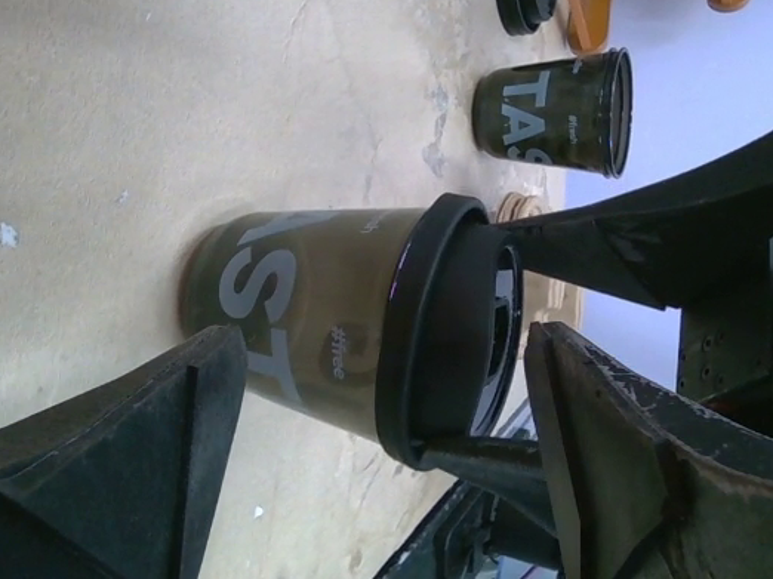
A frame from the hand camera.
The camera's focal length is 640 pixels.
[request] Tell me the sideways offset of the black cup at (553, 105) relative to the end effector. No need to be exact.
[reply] Right: 95 mm
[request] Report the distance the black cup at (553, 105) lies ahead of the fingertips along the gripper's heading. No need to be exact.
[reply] 261 mm
